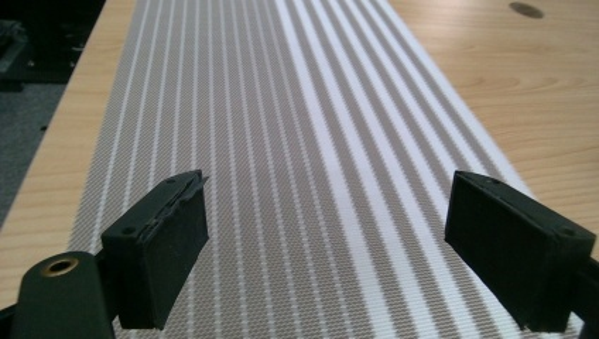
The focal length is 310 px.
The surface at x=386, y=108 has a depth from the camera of 26.4 cm.
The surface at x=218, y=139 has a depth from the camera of 21.9 cm.
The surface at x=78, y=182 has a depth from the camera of 18.4 cm.
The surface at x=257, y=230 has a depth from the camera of 18.0 cm.
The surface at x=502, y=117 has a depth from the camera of 27.6 cm.
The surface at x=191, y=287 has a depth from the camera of 15.7 cm.
